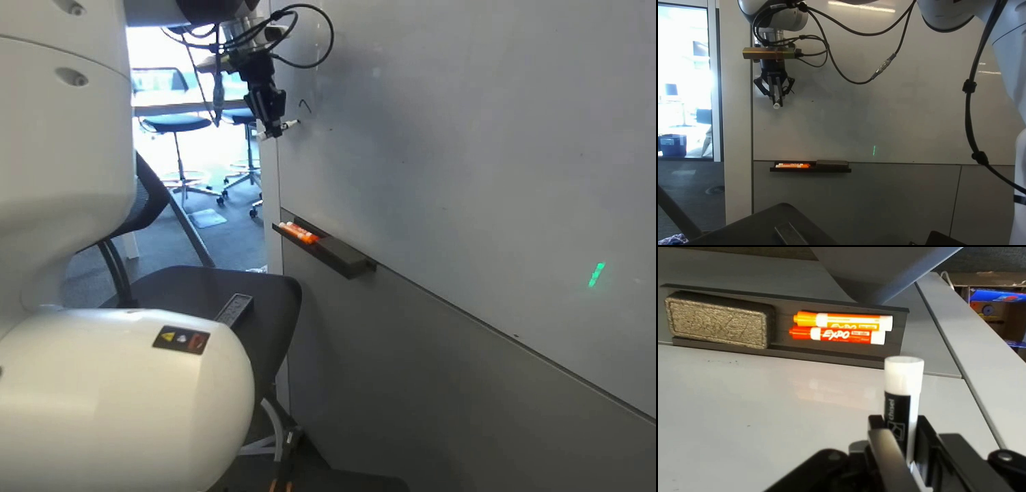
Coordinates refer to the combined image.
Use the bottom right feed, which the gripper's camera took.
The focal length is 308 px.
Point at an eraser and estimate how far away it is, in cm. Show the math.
Position in the image: (717, 320)
Endpoints: (665, 312), (775, 328)
Size in pixels = sqrt((775 - 665)^2 + (328 - 312)^2) = 111 px
Actual size ≈ 13.4 cm
Depth = focal length * actual size / size in pixels = 308 * 13.4 / 111 = 37.2 cm
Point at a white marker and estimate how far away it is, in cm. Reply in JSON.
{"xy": [903, 375], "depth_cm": 14.0}
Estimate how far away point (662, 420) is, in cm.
28.0
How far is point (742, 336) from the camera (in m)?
0.39
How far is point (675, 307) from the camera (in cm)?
37.9
